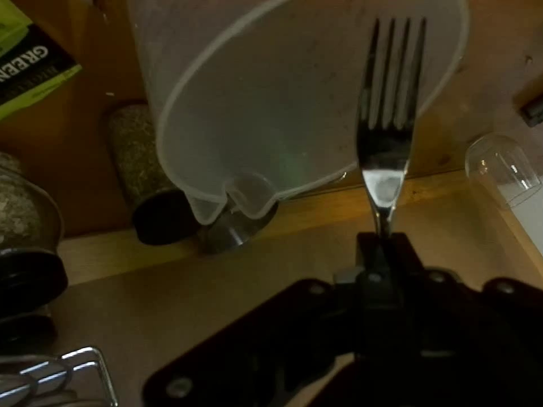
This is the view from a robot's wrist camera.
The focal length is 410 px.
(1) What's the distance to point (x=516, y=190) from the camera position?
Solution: 61.0 cm, roughly.
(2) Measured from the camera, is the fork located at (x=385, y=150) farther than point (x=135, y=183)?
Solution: no
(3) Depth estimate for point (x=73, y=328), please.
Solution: 36.1 cm from the camera.
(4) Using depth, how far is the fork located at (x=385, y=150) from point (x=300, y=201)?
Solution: The distance is about 39.2 cm.
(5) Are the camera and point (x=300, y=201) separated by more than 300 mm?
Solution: yes
